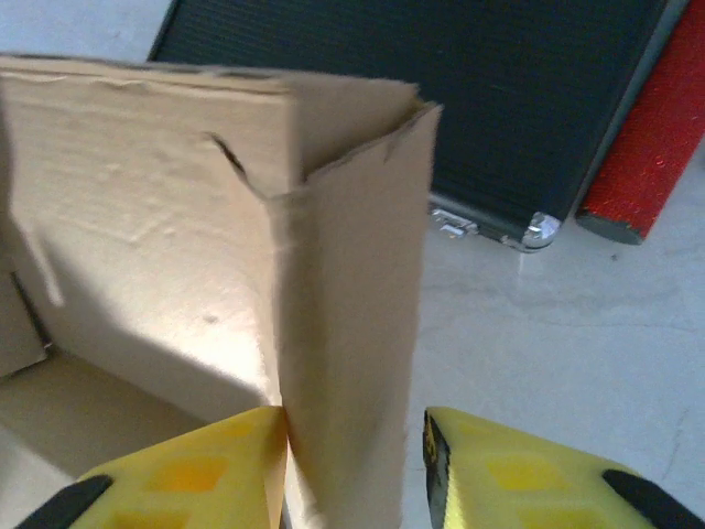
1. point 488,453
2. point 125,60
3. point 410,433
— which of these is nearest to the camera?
point 488,453

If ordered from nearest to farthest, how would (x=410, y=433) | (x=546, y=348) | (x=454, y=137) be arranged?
1. (x=454, y=137)
2. (x=546, y=348)
3. (x=410, y=433)

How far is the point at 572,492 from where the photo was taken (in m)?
0.060

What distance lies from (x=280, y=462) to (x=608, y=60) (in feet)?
0.775

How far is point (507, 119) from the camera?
0.225 metres

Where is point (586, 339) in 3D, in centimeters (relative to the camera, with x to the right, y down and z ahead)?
(14.6, 4.5, 26.3)

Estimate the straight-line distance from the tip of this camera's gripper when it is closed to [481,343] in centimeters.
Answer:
20.7

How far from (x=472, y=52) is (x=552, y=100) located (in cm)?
5.1

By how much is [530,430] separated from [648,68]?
0.222 meters

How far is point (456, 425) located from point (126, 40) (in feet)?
1.497

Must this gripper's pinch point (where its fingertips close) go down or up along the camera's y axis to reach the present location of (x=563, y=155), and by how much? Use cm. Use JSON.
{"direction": "up", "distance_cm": 9.0}

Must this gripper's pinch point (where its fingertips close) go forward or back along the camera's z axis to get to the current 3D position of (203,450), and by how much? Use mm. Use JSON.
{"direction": "back", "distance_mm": 20}

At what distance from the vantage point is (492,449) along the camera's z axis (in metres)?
0.072

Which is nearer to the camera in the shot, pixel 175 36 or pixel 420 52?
pixel 420 52

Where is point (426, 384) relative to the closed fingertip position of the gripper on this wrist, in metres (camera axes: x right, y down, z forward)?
(0.052, 0.044, 0.196)

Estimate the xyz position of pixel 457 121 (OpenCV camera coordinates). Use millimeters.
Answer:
(59, -78, 232)

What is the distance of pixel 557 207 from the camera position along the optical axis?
0.215 m

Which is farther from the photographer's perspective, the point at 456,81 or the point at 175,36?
the point at 175,36

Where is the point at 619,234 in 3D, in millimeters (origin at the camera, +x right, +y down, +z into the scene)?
(153, -18, 242)

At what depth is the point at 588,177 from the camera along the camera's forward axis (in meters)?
0.253

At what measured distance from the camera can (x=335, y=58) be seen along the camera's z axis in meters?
0.258

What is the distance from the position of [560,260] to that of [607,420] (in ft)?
0.324

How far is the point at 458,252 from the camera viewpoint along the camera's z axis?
11.42 inches

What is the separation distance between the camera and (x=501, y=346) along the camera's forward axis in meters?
0.277

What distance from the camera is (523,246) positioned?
238mm

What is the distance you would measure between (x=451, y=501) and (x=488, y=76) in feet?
0.713
